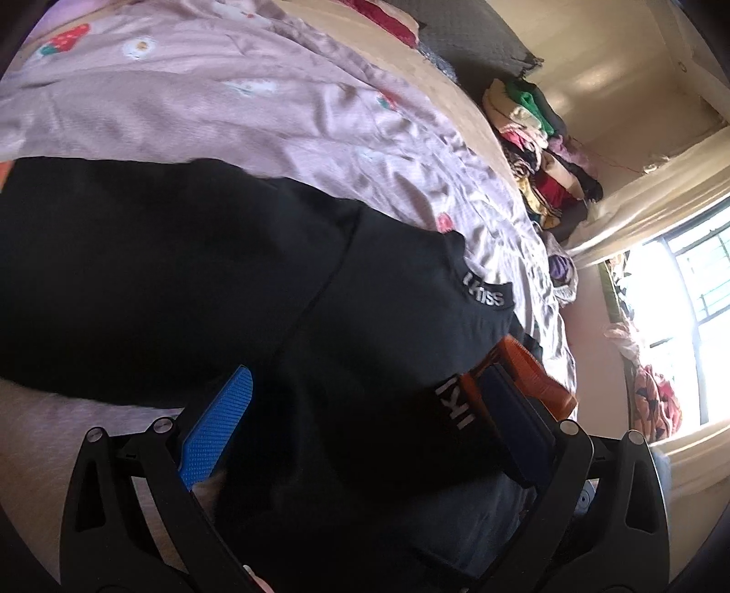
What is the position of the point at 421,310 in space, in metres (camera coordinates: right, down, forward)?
(0.046, 0.016, 0.223)

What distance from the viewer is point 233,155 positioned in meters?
0.170

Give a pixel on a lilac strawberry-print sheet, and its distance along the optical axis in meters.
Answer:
(282, 104), 0.220 meters

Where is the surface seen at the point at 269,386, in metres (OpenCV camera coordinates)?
(-0.046, 0.047, 0.128)

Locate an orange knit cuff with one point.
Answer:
(530,372)

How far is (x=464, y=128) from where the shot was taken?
0.758m

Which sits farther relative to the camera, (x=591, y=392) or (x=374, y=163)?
(x=591, y=392)

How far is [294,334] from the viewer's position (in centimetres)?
14.6

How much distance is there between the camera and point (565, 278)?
1361 mm

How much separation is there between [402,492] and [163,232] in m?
0.213

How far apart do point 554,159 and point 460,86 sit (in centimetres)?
70.4

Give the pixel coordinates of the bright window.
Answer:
[684, 320]

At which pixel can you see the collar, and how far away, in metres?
(484, 294), 0.312 metres

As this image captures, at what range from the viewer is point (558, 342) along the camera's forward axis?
21.03 inches

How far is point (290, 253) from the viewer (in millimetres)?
162

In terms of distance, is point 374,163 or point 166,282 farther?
point 374,163

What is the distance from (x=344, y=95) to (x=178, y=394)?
362 millimetres

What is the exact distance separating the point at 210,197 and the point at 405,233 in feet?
0.549

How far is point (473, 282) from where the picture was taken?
29.7 cm

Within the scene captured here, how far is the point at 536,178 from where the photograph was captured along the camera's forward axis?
136.6 cm

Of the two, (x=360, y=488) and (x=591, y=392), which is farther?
(x=591, y=392)
